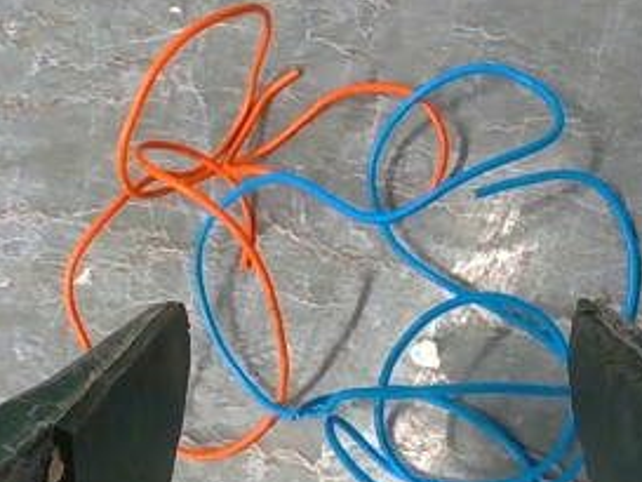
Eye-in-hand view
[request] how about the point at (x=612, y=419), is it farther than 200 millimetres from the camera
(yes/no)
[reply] No.
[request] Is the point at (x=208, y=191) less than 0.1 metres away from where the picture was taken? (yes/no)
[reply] No.
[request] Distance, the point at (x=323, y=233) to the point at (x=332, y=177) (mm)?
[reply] Roughly 13 millimetres.
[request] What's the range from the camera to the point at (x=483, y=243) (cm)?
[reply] Roughly 19.3 centimetres.
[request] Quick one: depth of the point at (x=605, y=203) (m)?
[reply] Roughly 0.181 metres.
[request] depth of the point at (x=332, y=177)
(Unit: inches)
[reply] Roughly 8.4 inches.
